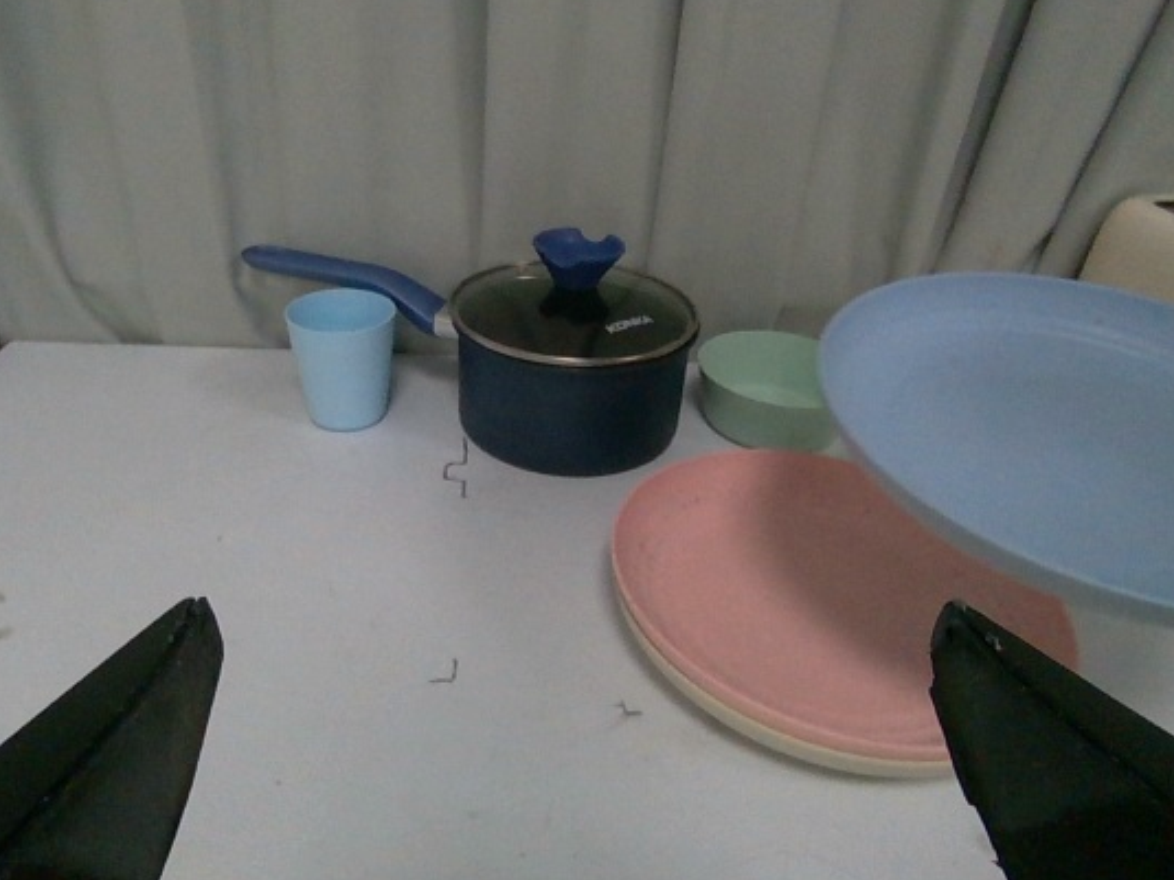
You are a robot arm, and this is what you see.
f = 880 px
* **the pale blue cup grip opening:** 0.06 meters
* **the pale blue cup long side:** 0.10 meters
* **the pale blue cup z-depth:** 0.63 meters
